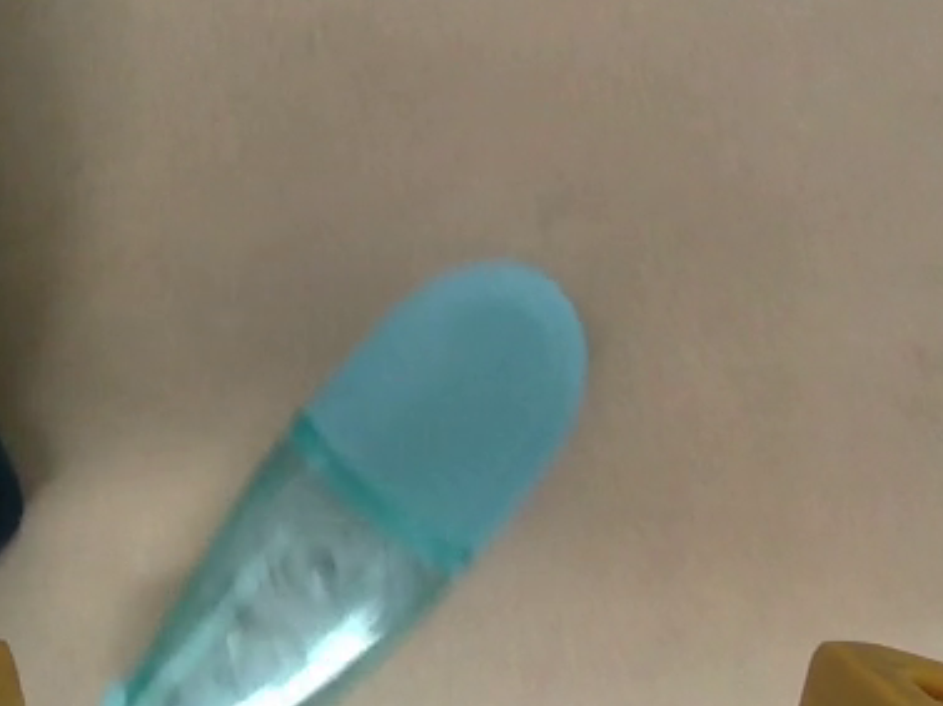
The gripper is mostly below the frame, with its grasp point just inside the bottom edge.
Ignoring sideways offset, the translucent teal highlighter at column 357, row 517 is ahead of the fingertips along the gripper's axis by 2.7 cm.
